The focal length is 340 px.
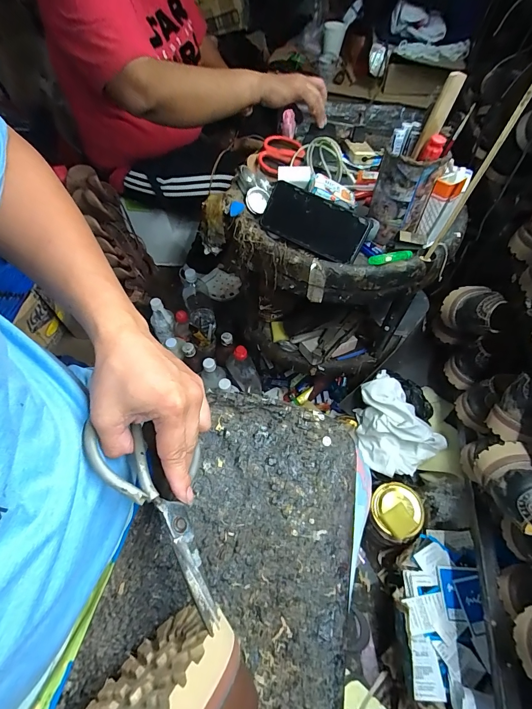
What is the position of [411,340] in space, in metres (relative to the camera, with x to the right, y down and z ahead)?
(0.366, -0.037, 0.847)

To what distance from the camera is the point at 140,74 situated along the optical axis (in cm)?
58.9

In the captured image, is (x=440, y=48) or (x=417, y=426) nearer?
(x=417, y=426)

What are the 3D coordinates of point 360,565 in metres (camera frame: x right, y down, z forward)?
(0.211, 0.470, 0.747)

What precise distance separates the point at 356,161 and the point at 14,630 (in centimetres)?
75.5

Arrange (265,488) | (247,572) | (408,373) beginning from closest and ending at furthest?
(247,572), (265,488), (408,373)

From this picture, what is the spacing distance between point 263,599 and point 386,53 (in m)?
1.294

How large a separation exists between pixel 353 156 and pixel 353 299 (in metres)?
0.317

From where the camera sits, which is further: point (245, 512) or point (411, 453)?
point (411, 453)

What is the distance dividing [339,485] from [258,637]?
6.52 inches

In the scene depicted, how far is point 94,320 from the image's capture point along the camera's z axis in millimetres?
281

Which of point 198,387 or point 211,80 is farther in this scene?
point 211,80

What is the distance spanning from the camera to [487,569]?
518 millimetres

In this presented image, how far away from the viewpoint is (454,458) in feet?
2.296

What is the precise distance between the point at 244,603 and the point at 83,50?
0.909m

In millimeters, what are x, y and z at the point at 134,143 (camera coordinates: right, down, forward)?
(-332, -532, 847)

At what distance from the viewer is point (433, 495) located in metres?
0.660

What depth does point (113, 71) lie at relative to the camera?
61.3 centimetres

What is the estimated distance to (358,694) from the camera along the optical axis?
0.634 metres

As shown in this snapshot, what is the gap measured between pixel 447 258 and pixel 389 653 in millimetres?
713

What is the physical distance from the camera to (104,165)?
901mm

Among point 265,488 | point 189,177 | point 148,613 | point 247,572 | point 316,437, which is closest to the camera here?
point 148,613

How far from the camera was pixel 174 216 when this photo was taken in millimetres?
1128
